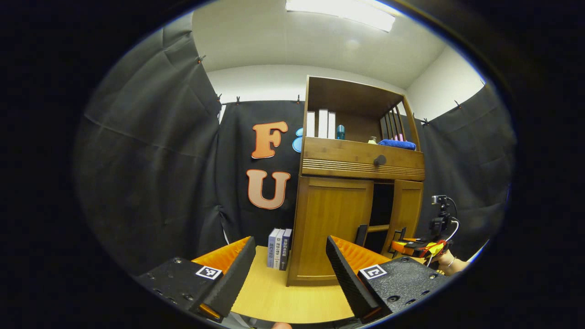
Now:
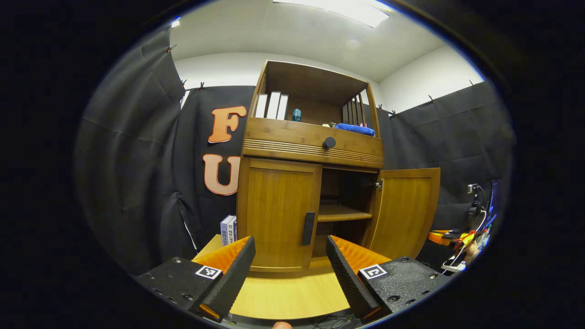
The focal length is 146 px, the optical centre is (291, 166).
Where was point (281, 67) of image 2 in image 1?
[323, 83]
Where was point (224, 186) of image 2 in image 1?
[268, 200]
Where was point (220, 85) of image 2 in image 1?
[256, 100]
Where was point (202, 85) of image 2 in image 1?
[238, 99]
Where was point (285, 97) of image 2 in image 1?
[332, 114]
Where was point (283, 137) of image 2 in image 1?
[338, 156]
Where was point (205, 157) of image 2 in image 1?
[249, 172]
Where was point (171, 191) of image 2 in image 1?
[213, 205]
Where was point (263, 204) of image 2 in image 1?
[320, 219]
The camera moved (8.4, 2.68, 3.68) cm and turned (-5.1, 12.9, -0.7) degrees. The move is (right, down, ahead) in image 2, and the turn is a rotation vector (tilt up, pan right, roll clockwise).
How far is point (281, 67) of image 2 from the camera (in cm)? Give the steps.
In image 1: (323, 83)
Lens distortion: too large to triangulate
Depth by eye: about 65.9 cm
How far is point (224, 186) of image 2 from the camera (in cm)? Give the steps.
In image 1: (268, 200)
Lens distortion: too large to triangulate
Depth by eye: about 100.4 cm
